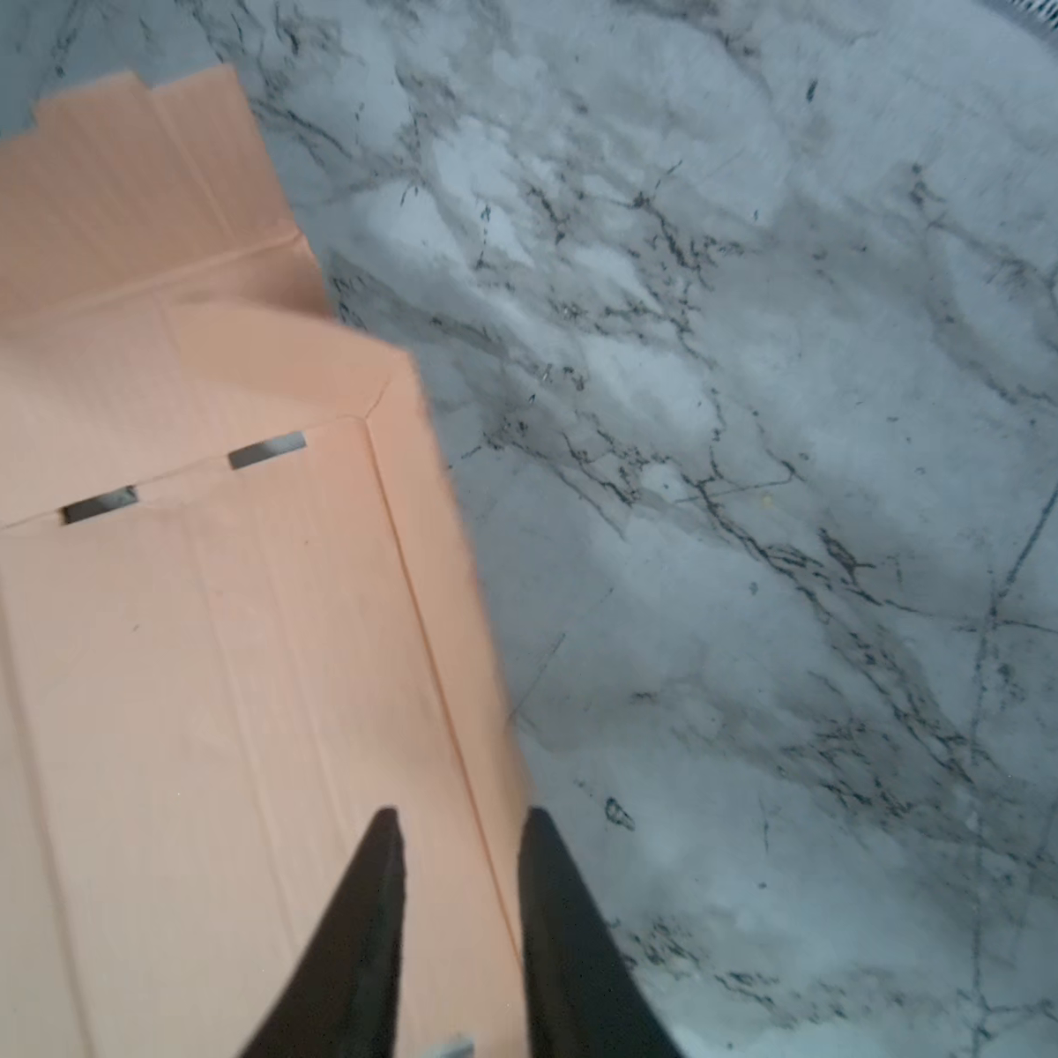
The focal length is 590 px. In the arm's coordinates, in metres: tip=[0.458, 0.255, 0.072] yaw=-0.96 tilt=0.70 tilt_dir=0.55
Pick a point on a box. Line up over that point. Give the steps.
Box: pixel (24, 773)
Where the gripper would land: (449, 778)
Offset right in the image ≈ -0.102 m
Offset up in the image ≈ 0.003 m
Image right, in the arm's axes = (cos(yaw), sin(yaw)) = (cos(-0.96), sin(-0.96)) = (0.574, -0.819)
Image up, in the arm's axes = (-sin(yaw), cos(yaw)) = (0.819, 0.574)
Move = offset right × image right + offset up × image up = -0.102 × (0.574, -0.819) + 0.003 × (0.819, 0.574) = (-0.056, 0.085) m
New position = tip + move = (0.458, 0.255) + (-0.056, 0.085) = (0.402, 0.340) m
Length of the move = √((-0.056)² + 0.085²) = 0.102 m
Lined up before the move (within 0.02 m)? 0.102 ≥ 0.02, so no
